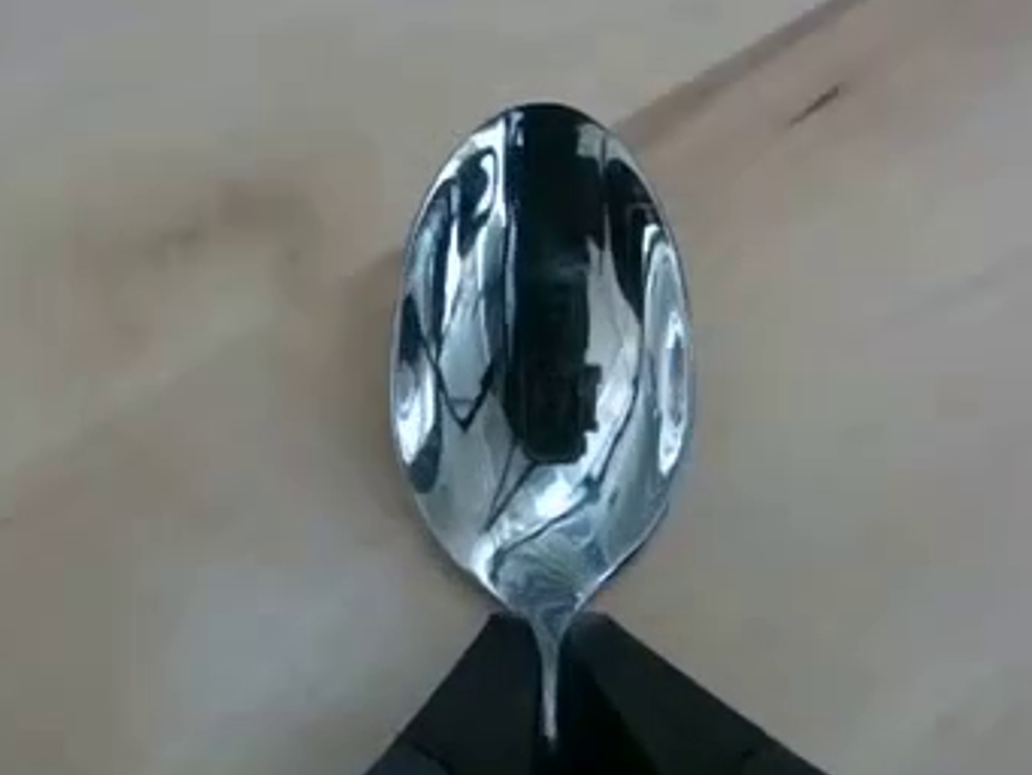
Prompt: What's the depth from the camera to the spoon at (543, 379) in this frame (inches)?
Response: I'd estimate 4.2in.

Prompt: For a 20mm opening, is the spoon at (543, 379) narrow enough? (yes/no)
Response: No

